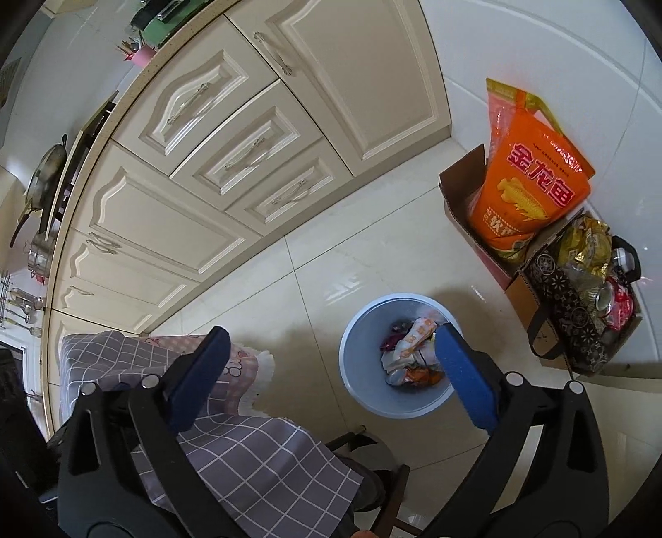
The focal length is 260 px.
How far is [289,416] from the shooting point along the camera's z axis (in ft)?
2.451

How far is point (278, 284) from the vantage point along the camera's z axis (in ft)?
3.156

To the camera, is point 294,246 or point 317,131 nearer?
point 317,131

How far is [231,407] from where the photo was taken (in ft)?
1.093

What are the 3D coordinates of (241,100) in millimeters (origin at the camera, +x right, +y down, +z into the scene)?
(-219, -370, 501)

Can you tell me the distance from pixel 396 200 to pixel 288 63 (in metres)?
0.572

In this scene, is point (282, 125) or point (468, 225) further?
point (468, 225)

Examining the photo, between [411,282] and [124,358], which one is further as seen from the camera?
[411,282]

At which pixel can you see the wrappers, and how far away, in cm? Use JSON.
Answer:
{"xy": [408, 352], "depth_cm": 60.7}

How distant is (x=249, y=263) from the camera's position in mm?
1069

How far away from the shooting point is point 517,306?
524mm

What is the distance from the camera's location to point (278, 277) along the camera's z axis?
3.189 feet

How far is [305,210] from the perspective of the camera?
921mm

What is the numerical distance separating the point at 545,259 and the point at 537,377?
406mm

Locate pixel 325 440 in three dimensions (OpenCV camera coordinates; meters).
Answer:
(-0.025, 0.596, 0.668)

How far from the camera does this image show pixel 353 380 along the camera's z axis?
481 mm

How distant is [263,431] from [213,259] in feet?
2.800

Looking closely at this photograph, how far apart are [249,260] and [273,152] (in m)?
0.548
